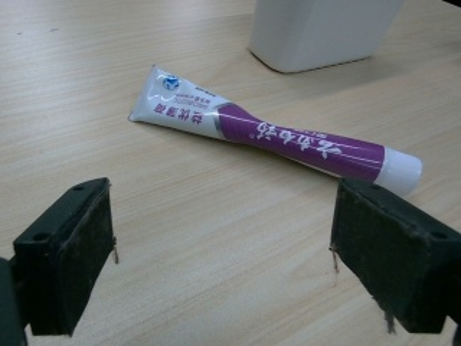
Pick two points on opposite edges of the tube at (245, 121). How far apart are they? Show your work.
Real span: about 19.0 cm
Opposite edges: (142, 93), (421, 170)
Apparent span = sqrt((421 - 142)^2 + (170 - 93)^2) = 289 px
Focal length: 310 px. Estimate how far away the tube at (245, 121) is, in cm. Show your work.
Depth = focal length * real span / apparent span = 310 * 19.0 / 289 = 20.4 cm
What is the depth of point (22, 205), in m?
0.18
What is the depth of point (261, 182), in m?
0.20
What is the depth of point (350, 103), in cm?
28.7
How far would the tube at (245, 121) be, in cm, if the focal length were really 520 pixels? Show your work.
Depth = focal length * real span / apparent span = 520 * 19.0 / 289 = 34.2 cm
